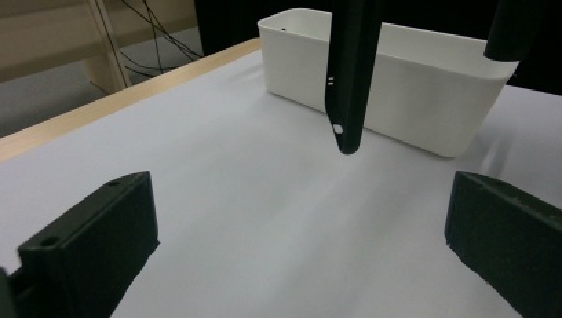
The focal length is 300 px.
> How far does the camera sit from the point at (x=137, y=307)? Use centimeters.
Roughly 20.2 centimeters from the viewpoint.
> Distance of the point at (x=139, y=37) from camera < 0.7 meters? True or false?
False.
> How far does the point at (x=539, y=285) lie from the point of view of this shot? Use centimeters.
Looks like 6.5 centimeters.
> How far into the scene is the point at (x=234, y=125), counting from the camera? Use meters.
Around 0.374 meters.
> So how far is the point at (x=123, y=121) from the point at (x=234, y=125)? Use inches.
About 5.7 inches.
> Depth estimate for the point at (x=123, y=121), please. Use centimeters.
It's about 38.1 centimeters away.
